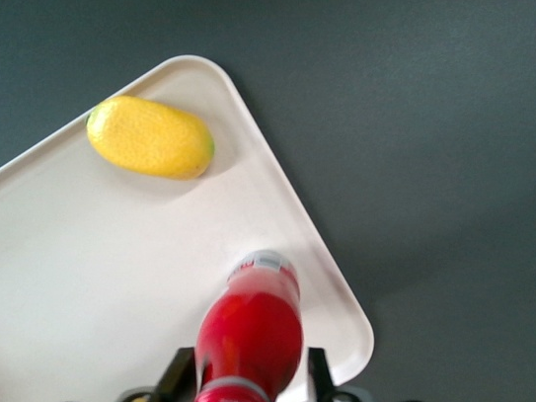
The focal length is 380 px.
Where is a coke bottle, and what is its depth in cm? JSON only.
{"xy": [249, 340], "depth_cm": 14.8}
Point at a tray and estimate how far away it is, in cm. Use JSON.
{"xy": [68, 285], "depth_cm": 28.9}
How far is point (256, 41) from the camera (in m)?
0.263
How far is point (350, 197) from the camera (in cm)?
27.6
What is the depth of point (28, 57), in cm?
26.8
